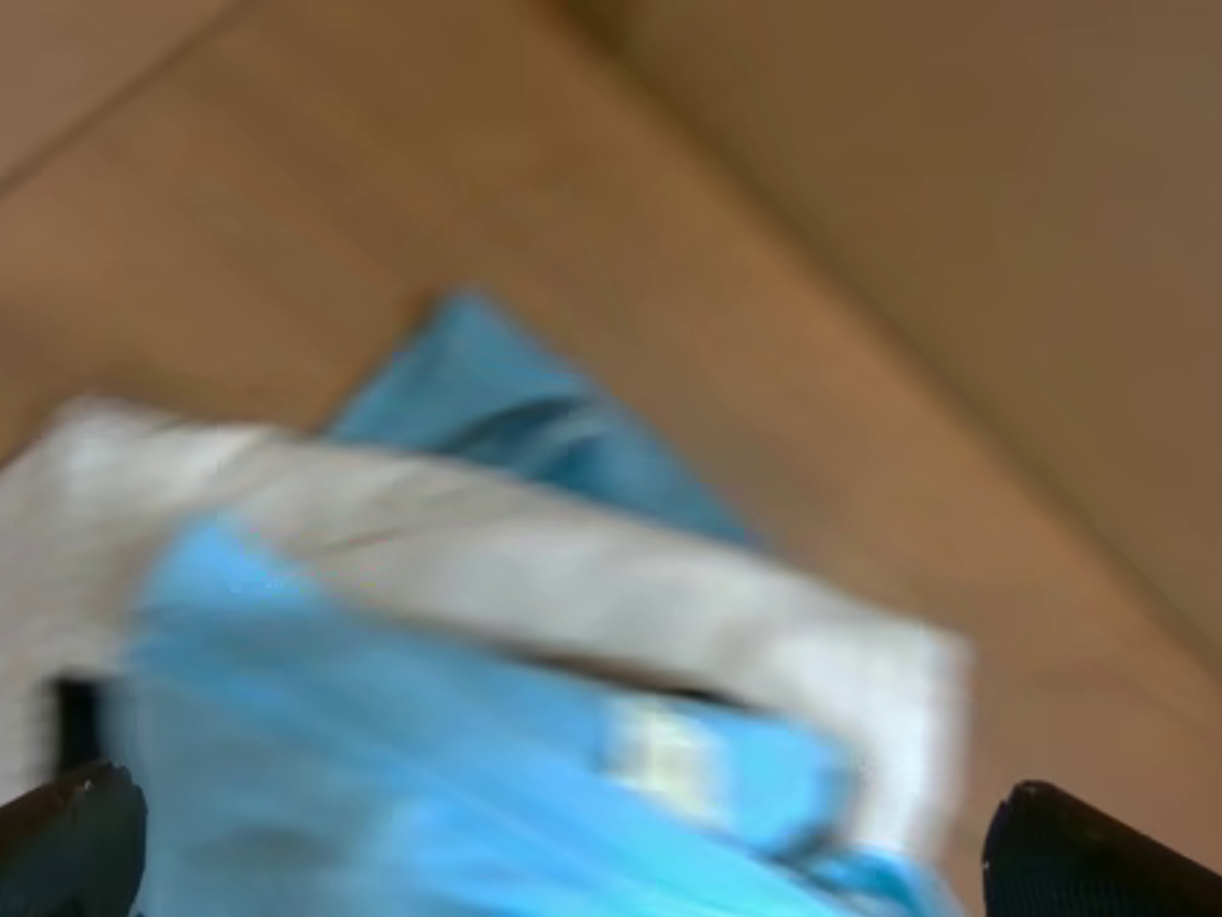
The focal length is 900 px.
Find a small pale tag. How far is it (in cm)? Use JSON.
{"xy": [668, 753], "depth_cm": 21.8}
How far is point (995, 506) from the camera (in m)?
0.449
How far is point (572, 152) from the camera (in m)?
0.399
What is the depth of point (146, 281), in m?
0.321
